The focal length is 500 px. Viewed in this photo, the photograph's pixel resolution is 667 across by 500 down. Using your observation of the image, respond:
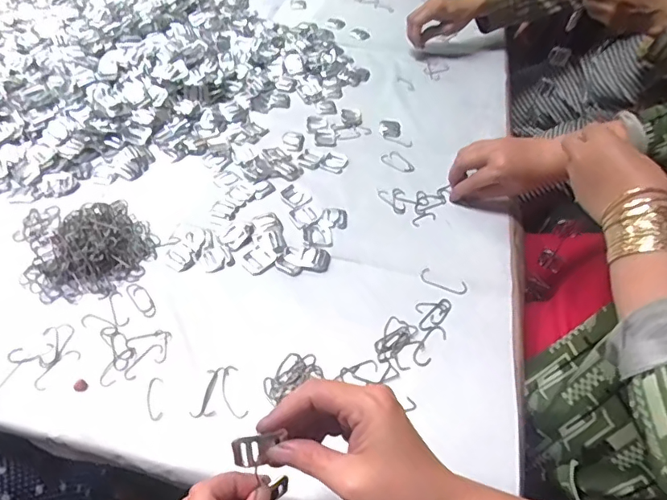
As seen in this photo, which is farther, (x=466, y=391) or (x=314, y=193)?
(x=314, y=193)

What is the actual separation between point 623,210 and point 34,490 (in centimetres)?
61.5

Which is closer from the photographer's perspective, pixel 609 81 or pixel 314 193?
pixel 314 193

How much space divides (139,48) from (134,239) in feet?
1.17

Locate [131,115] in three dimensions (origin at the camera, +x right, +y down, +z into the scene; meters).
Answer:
(-0.281, -0.187, 0.695)

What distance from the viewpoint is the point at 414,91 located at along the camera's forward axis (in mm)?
821

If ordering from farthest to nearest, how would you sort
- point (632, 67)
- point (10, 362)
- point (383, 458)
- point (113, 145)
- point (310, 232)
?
point (632, 67) → point (113, 145) → point (310, 232) → point (10, 362) → point (383, 458)

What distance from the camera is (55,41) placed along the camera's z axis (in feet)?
2.60

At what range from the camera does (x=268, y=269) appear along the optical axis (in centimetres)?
55.1

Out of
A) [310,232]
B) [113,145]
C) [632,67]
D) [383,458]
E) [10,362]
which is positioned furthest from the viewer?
[632,67]

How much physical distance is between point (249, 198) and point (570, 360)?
0.41 metres

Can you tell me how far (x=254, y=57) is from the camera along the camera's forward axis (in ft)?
2.74

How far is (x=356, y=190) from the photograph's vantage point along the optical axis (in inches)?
25.61

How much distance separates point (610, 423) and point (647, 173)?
0.23 m

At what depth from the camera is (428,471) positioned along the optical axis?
0.29 meters

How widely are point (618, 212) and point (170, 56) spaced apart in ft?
2.13

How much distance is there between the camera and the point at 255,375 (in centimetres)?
46.7

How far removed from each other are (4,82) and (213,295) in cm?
50.5

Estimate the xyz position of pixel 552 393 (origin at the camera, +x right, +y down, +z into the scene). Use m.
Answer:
(0.235, 0.154, 0.537)

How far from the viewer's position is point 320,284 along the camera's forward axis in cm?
54.1

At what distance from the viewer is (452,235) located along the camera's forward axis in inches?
23.87

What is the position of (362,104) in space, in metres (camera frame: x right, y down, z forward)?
(0.045, -0.228, 0.781)

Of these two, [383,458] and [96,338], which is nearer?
[383,458]
